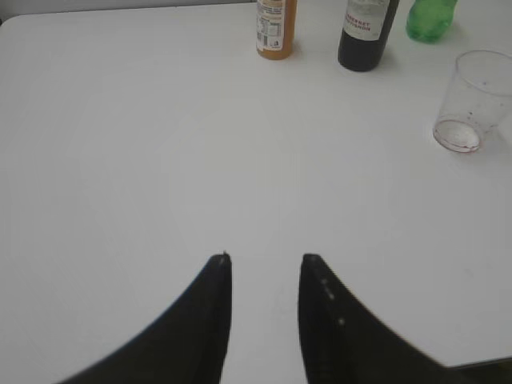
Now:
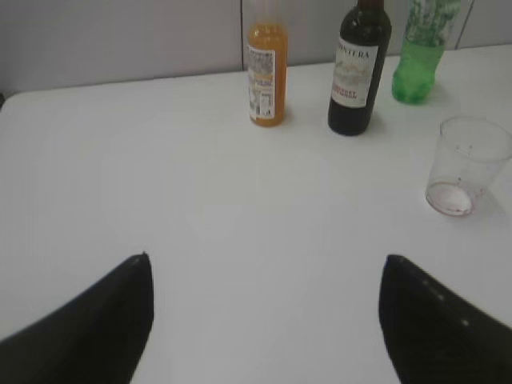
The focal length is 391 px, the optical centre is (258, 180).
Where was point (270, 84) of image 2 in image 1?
[279, 12]
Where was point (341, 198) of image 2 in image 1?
[347, 132]
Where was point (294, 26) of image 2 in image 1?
out of view
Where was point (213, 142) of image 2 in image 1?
[218, 72]
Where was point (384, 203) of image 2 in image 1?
[390, 139]
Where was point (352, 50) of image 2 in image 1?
out of view
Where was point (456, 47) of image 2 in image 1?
out of view
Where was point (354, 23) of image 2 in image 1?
out of view
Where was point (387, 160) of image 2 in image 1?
[397, 97]
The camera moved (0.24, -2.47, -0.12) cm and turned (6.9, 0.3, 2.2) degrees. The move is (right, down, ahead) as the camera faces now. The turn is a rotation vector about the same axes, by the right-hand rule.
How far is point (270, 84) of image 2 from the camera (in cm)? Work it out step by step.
In image 1: (279, 12)
Lens distortion: small
Corrected for the turn = (279, 12) rotated by (-6.9, -0.3, -2.2) degrees = (271, 65)
Shift in y = 65 - 84 = -19 px
Pixels from centre = 65 - 180 = -115 px
Depth = (focal length · move down - pixels from centre · move ahead) / shift = (391 · (-2.47) - (-115) · (-0.12)) / (-19) = (-965.77 - 13.8) / (-19) = -979.57 / (-19) = 51.6 cm
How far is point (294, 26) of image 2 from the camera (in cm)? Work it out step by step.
In image 1: out of view, so can't triangulate
Depth by eye ≈ 63.2 cm
